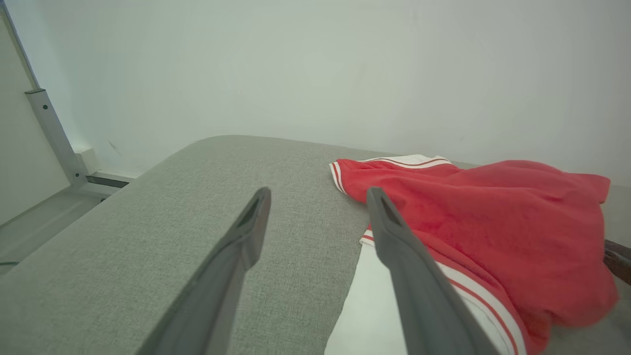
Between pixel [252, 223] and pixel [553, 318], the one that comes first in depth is pixel [252, 223].
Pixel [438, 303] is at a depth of 0.062 m.
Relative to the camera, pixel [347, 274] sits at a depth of 0.222 m.
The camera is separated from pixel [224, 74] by 0.614 m.
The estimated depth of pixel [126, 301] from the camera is 0.194 m.
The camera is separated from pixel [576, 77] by 0.502 m.
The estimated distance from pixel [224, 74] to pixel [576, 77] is 0.834 m.
